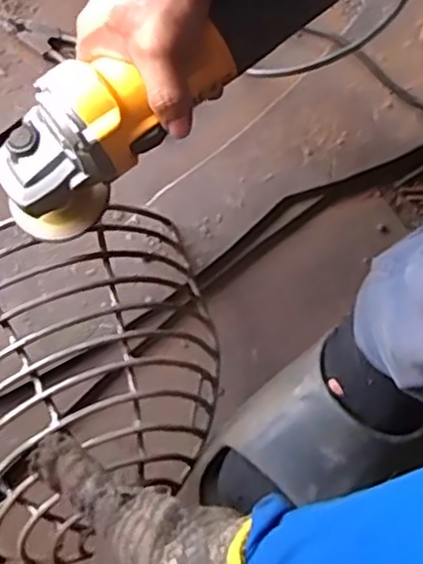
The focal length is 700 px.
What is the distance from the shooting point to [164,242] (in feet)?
1.91

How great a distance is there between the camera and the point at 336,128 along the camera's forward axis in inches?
24.19

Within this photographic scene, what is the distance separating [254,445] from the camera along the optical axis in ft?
1.67

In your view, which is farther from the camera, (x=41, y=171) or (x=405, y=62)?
(x=405, y=62)

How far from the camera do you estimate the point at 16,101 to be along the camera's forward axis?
0.59 metres

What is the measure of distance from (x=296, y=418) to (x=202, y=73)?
9.65 inches

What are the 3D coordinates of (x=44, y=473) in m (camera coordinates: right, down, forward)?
(-0.104, 0.117, 0.454)

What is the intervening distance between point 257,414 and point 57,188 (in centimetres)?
21.9

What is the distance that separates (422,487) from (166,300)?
0.950 ft

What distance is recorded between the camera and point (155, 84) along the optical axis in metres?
0.41

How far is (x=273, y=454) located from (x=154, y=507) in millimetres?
113

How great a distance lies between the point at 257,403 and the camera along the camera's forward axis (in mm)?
536

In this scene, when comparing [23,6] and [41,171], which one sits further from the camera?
[23,6]

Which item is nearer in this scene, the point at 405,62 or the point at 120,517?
the point at 120,517

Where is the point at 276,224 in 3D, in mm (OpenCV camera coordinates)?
(56, -50, 606)

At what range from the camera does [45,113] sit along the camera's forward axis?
0.43 m

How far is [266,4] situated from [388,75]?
0.22m

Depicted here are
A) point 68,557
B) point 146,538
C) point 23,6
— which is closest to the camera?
point 146,538

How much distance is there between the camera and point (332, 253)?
2.035 ft

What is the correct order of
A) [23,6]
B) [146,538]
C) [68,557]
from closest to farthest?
[146,538] < [68,557] < [23,6]

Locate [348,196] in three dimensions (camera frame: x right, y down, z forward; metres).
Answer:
(0.121, -0.076, 0.620)

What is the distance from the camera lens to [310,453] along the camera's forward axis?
506 millimetres

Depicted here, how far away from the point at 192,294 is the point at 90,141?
200 mm
